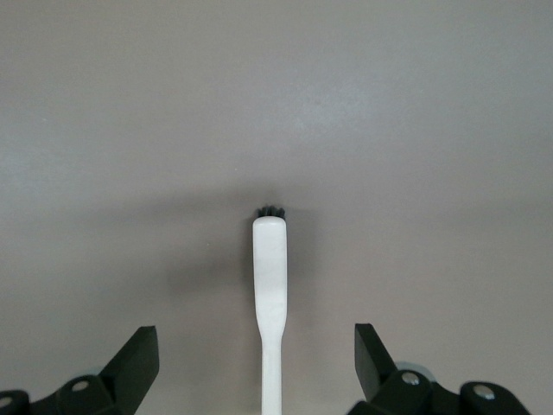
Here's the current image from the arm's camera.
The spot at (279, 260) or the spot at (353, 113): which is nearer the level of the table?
The spot at (353, 113)
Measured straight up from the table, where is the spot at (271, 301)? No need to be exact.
Approx. 5 centimetres
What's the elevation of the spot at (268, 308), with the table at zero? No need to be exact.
Approx. 5 centimetres
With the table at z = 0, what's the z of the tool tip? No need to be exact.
Approx. 27 centimetres
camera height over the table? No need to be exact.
Approx. 42 centimetres
